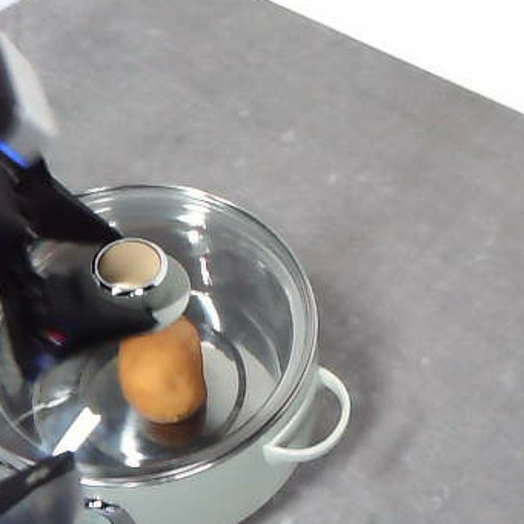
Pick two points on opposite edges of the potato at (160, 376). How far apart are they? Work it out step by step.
True size ~ 6.0 cm
Opposite edges: (122, 391), (201, 361)
Size in the image = sqrt((201 - 122)**2 + (391 - 361)**2) = 85 px
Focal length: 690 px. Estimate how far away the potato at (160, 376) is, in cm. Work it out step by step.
Depth = focal length * true size / size in the image = 690 * 6.0 / 85 = 48.7 cm
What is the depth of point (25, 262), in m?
0.380
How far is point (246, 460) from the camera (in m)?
0.437
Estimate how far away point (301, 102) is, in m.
0.817
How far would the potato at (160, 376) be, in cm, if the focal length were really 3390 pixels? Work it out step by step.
Depth = focal length * true size / size in the image = 3390 * 6.0 / 85 = 239.3 cm
